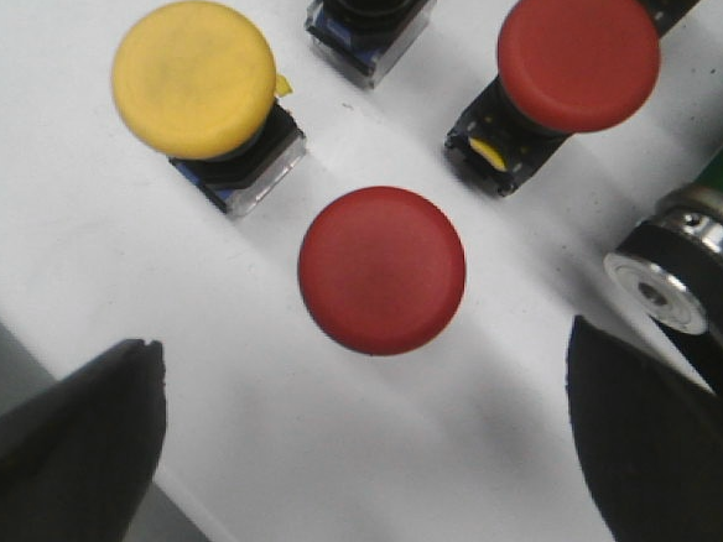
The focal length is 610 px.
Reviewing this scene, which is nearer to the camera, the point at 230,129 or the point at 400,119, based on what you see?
the point at 230,129

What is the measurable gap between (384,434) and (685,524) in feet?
0.430

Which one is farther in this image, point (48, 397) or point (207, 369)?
point (207, 369)

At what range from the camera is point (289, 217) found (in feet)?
0.705

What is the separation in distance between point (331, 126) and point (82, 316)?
107mm

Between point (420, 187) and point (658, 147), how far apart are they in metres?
0.087

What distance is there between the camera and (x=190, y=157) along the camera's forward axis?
14.3 centimetres

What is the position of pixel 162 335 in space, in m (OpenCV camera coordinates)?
(-0.067, 0.022, 0.209)

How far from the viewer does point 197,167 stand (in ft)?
0.570

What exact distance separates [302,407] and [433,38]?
0.461 feet

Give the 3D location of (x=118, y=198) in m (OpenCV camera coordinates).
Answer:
(-0.085, -0.025, 0.214)

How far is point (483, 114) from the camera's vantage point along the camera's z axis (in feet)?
0.595

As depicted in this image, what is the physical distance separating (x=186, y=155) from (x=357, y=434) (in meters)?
0.112

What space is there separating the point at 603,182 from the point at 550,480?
0.342ft

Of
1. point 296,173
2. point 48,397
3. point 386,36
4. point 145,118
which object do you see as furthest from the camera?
point 296,173

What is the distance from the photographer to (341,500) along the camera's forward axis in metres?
0.205

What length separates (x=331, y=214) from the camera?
0.456 feet

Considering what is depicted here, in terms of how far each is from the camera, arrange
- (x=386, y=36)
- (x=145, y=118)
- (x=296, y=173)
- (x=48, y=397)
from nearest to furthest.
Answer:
1. (x=48, y=397)
2. (x=145, y=118)
3. (x=386, y=36)
4. (x=296, y=173)

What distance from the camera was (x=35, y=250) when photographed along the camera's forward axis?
21.1 cm

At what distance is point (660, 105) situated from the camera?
0.220 meters

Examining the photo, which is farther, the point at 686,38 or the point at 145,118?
the point at 686,38

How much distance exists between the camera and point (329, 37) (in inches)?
7.97

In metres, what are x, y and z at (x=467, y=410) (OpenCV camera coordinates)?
(0.036, 0.047, 0.209)
